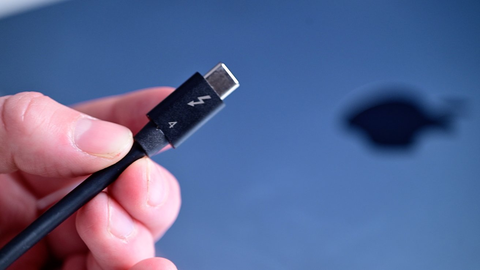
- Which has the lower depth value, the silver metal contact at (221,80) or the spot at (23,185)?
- The silver metal contact at (221,80)
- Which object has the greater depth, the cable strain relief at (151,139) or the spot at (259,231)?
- The spot at (259,231)
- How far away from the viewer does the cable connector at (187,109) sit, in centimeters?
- 17.5 centimeters
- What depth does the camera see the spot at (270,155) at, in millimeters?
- 266 millimeters
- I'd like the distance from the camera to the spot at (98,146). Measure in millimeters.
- 184 millimeters
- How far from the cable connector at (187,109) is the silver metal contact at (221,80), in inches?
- 0.5 inches
